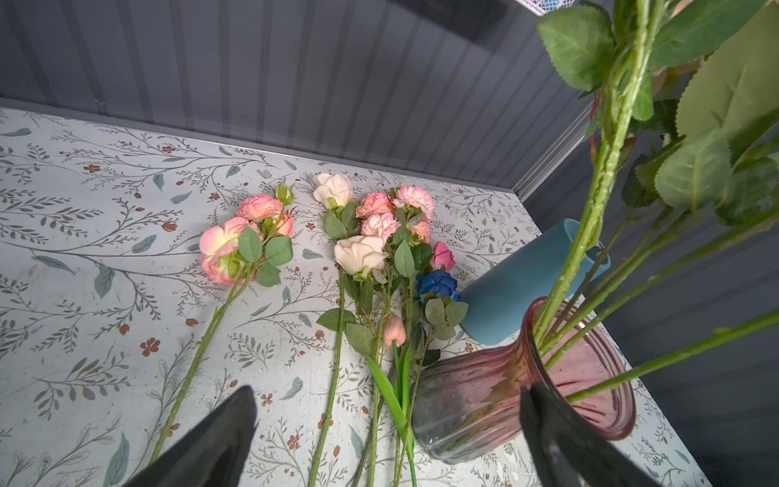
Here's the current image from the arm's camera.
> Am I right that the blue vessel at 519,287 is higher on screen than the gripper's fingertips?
yes
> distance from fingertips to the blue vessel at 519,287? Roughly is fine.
13 in
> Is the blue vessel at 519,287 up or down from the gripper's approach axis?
down
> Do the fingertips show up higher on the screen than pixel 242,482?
yes
